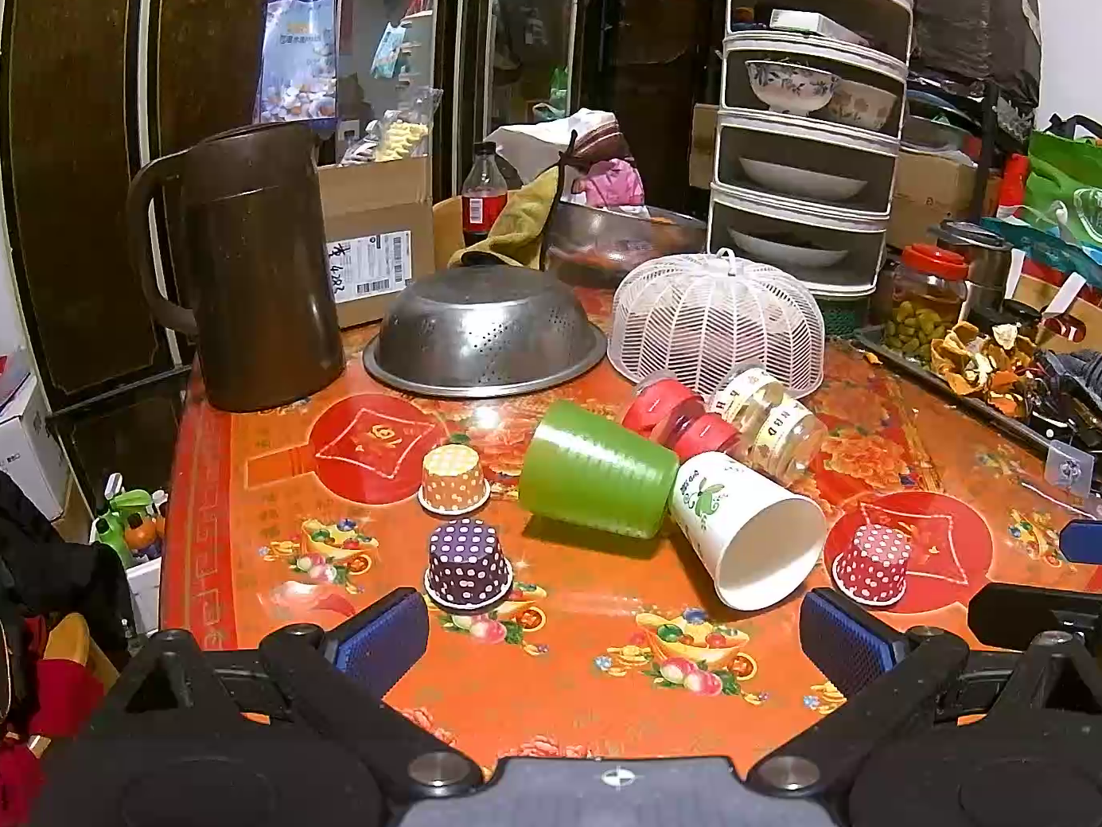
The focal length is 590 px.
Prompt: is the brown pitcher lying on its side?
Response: No, the brown pitcher is standing upright.

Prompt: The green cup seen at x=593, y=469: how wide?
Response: 8.7 cm

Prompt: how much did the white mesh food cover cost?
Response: Can't tell from the photo.

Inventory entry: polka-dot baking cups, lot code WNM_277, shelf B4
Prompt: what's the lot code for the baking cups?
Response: WNM_277

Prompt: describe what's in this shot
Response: A gripper faces a cluttered table with a bright orange-red patterned cover, holding cups, small polka-dot baking cups, jars, an upturned colander, a white mesh food cover and a brown pitcher.

